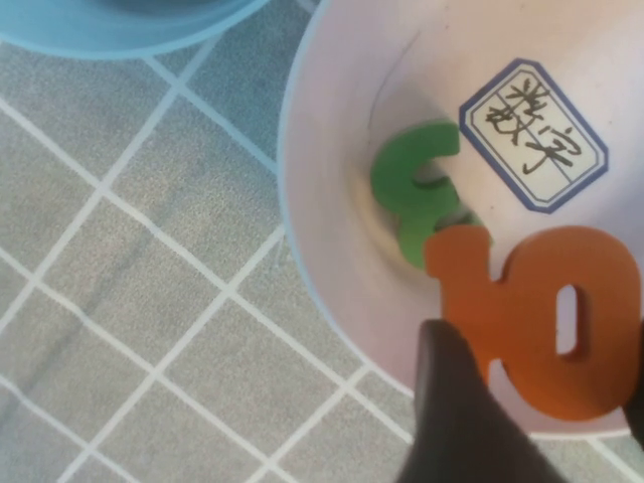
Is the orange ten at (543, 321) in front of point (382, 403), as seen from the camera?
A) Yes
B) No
A
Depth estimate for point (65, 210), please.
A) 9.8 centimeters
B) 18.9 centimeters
B
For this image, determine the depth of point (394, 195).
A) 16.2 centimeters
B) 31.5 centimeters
A
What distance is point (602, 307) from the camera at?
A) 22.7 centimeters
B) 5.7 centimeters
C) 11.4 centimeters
C
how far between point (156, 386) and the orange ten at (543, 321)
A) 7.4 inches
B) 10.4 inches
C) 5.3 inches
C
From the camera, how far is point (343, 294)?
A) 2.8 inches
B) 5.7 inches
B
